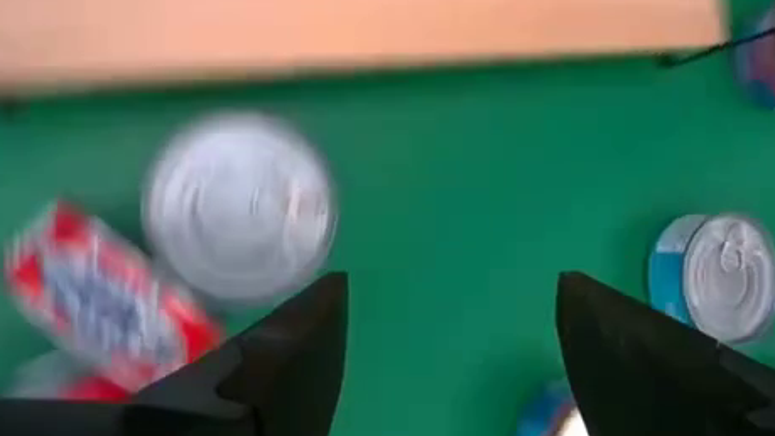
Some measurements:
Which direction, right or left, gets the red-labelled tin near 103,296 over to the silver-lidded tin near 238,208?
Right
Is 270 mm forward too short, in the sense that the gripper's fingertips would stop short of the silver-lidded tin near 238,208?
No
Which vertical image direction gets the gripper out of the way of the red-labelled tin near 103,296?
Up
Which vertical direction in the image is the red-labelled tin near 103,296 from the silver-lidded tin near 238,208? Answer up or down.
Down
